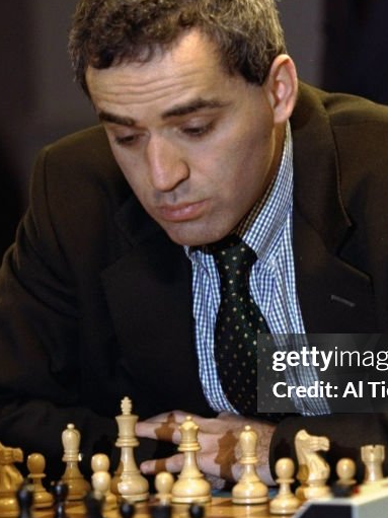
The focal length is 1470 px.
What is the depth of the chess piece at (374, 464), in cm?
193.9
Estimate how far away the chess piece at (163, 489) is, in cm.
212.1
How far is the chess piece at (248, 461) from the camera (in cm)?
209.8
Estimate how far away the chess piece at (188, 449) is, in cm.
215.0
